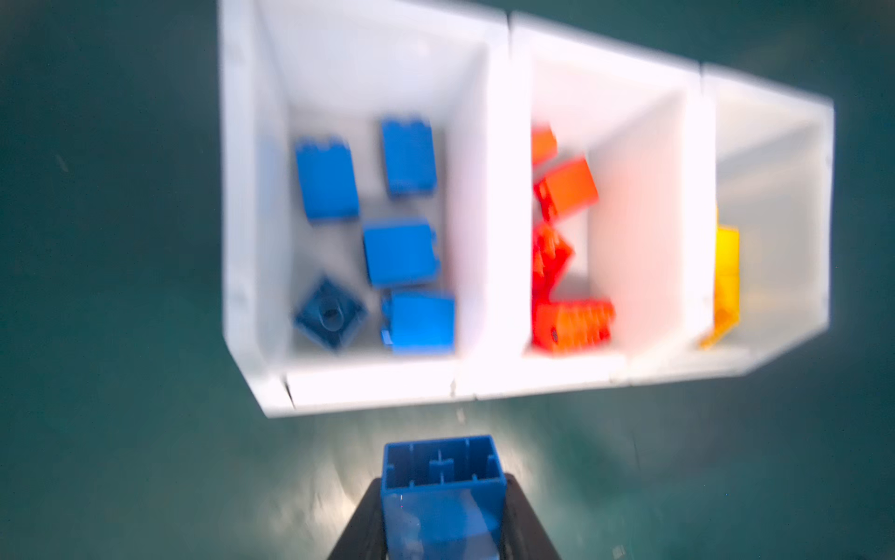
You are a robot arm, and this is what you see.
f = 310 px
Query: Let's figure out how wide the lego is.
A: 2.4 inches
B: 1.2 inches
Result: B: 1.2 inches
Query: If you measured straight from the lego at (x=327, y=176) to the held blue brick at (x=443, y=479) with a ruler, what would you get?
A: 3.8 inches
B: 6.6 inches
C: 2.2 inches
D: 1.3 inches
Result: B: 6.6 inches
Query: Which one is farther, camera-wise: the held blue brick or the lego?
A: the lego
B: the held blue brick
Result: A: the lego
